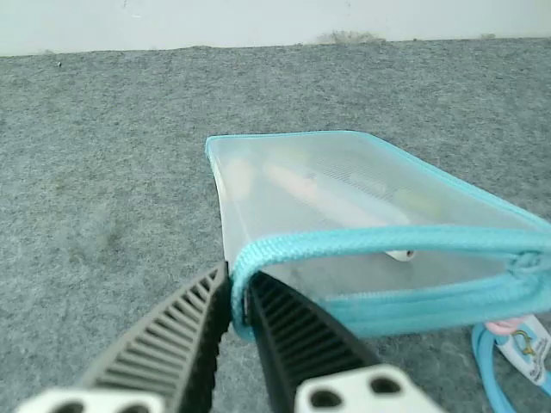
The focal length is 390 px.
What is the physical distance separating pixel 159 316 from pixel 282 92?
31.7cm

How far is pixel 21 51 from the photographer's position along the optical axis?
0.443m

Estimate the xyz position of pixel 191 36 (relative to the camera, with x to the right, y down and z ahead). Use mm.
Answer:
(-91, -190, 435)

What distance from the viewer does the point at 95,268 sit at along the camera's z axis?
25.2 cm

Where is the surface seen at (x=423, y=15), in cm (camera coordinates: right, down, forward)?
(16.1, -20.5, 42.1)

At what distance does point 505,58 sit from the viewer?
40.7cm

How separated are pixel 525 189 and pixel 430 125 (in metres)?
0.093

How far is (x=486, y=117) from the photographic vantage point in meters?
0.344

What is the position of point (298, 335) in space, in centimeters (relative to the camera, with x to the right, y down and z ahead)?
(0.6, 3.1, 9.3)

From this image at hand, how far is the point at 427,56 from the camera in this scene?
1.361 ft

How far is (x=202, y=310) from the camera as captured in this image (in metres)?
0.101

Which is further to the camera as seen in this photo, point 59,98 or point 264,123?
point 59,98

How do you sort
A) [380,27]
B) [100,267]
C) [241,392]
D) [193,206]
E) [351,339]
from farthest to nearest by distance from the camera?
[380,27], [193,206], [100,267], [241,392], [351,339]

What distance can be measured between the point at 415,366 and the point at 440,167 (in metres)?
0.161

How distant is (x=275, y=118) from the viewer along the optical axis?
0.354 m

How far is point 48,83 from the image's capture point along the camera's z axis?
1.310 ft

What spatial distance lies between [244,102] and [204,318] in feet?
0.986

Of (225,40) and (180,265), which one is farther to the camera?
(225,40)

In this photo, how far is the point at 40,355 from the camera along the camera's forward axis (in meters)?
0.217

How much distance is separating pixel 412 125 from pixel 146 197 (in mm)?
231

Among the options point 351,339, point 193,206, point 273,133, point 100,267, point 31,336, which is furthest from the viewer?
point 273,133

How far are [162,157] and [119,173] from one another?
0.117ft

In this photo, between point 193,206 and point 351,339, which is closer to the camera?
point 351,339
